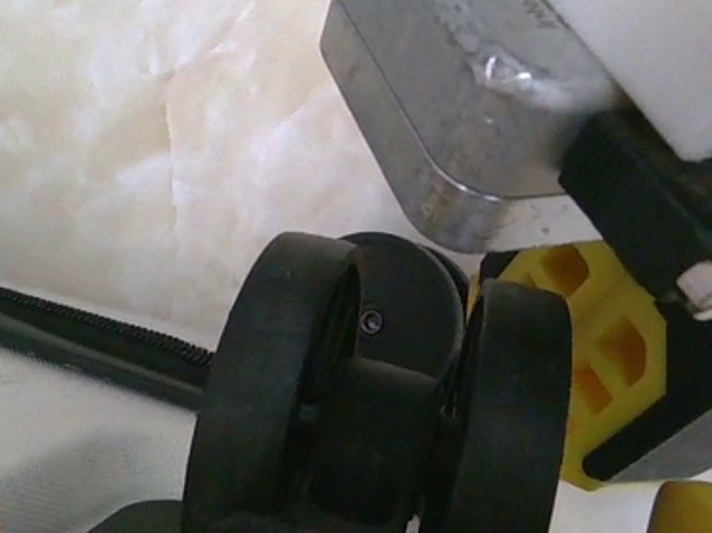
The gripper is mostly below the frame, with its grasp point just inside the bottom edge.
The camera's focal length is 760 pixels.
The TCP must translate sideways to align with the black wheel near (486, 520), by 0.8 inches right.
The black wheel near (486, 520) appears at a camera distance of 3.6 inches.
